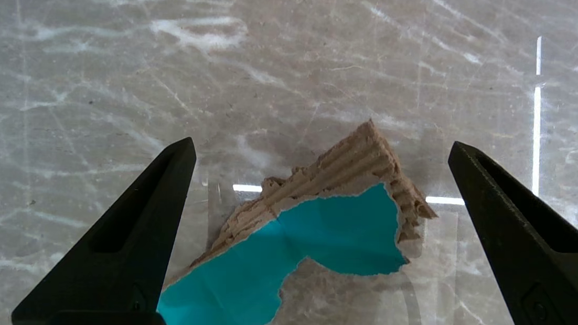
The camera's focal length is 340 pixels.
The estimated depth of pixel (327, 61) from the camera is 156 mm.
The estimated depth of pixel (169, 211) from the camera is 96 mm.
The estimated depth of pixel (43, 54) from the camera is 155 mm.
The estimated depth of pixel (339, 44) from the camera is 157 mm.
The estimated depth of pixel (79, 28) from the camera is 156 mm.
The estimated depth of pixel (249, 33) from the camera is 157 mm.
